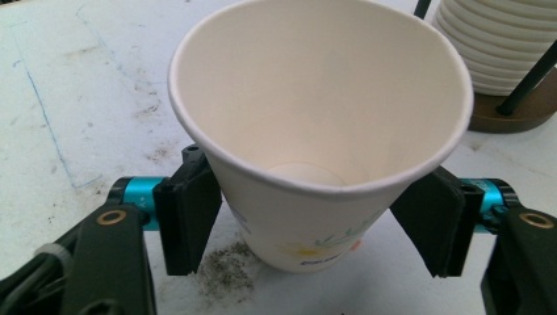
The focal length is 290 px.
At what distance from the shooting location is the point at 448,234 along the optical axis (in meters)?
0.070

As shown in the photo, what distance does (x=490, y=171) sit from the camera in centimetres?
14.9

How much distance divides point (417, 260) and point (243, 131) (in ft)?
0.297

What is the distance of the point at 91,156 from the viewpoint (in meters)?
0.154

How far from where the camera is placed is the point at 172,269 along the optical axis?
0.077 m

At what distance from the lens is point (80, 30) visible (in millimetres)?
241

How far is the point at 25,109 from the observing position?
0.178 metres

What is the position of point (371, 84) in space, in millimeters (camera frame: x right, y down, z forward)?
(27, -21, 84)

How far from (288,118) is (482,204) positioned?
6.3cm

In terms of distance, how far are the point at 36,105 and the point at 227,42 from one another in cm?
17.7

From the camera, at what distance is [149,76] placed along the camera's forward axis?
200 millimetres

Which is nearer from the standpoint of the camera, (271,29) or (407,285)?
(271,29)

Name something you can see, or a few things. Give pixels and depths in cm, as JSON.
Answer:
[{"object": "white mat", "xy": [80, 99], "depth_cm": 18.4}]

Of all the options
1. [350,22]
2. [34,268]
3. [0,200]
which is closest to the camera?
[34,268]

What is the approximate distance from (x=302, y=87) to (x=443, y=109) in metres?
0.045

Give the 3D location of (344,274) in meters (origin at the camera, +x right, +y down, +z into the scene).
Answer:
(0.027, 0.048, 0.116)

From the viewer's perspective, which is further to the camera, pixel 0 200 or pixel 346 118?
pixel 0 200

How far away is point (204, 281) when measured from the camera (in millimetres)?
114
